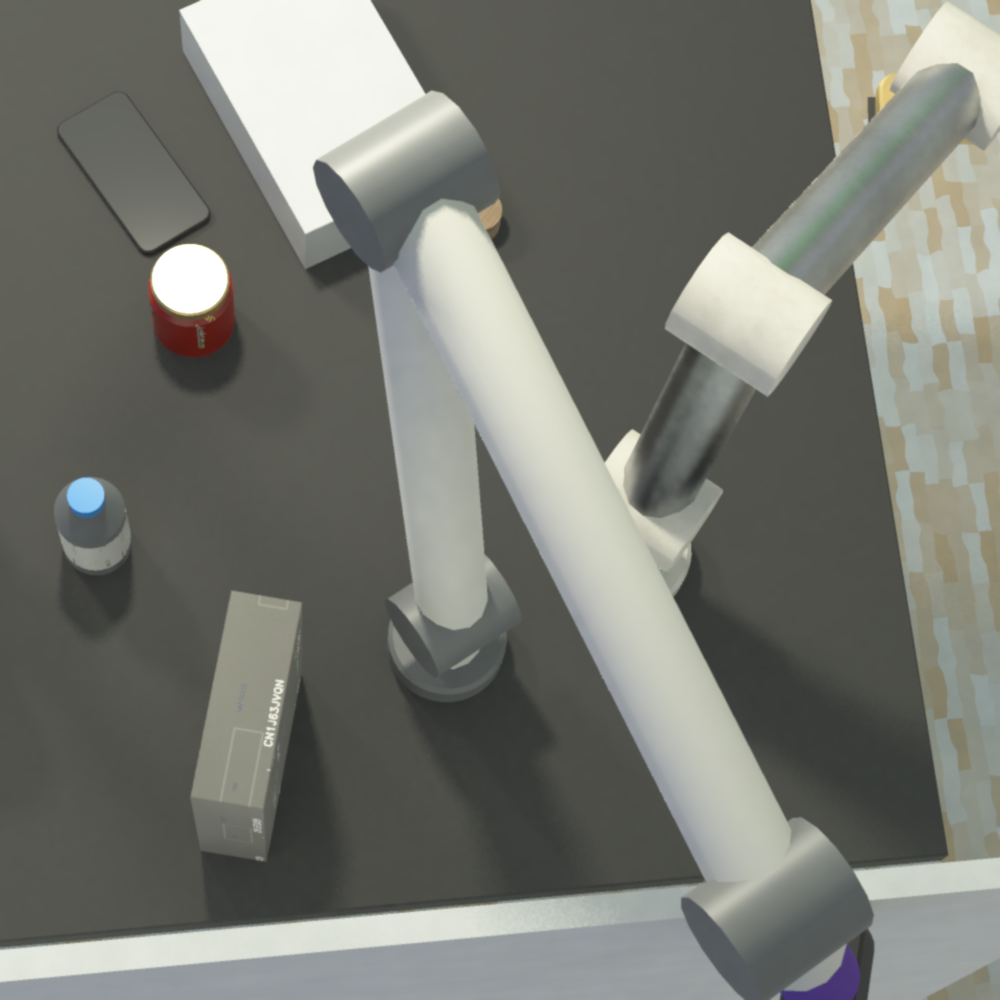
How far from the camera would you say the bottle near <93, 525> is? Roughly is fine. Use a full sentence.
Answer: The camera sees the bottle near <93, 525> at a depth of 2.1 m.
Determine whether the spot at <833, 68> or the phone near <133, 173> is closer to the camera. Use a full sentence.
Answer: Looking at the spot at <833, 68> and the phone near <133, 173>, what sits nearer the lens is the phone near <133, 173>.
Camera distance of the box near <296, 94>? Roughly is fine. Tell me briefly.
Answer: The box near <296, 94> is at a depth of 2.2 m.
how far away is the jar near <191, 300> from the camera in this shot
Roughly is fine. Use a full sentence.
Answer: The distance from the camera to the jar near <191, 300> is 2.1 m.
Is the spot at <583, 663> nearer the camera than the spot at <450, 485>, or is it the reverse? Use a full sentence.
Answer: Depth-wise, of the spot at <583, 663> and the spot at <450, 485>, the nearer is the spot at <450, 485>.
How distant is the bottle near <93, 525> from the phone near <133, 173>? Roughly is fine. Use a full sentence.
Answer: Measured in 3D, the distance from the phone near <133, 173> to the bottle near <93, 525> is 0.4 m.
